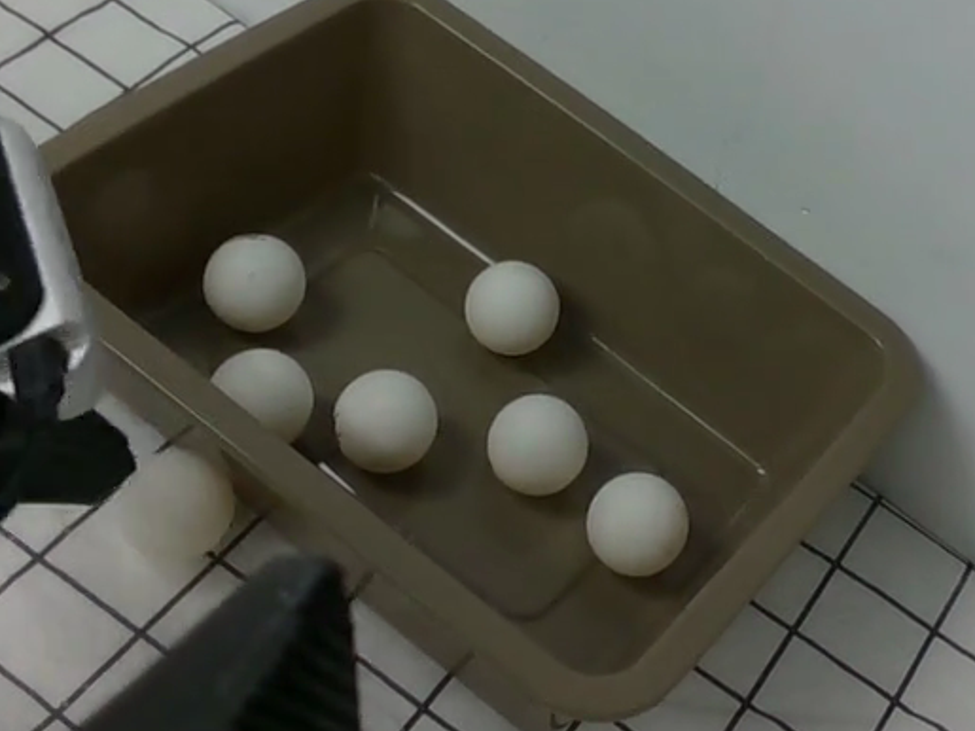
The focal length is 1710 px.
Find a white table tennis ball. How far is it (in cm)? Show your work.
Position in the image: (637, 508)
Edges: (602, 560), (672, 489)
Size in pixels = sqrt((672 - 602)^2 + (560 - 489)^2) = 100 px
True size ≈ 3.8 cm
Depth = focal length * true size / size in pixels = 1710 * 3.8 / 100 = 65.0 cm
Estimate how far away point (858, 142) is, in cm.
65.8
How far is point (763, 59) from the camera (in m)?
0.66
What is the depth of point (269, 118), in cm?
71.7
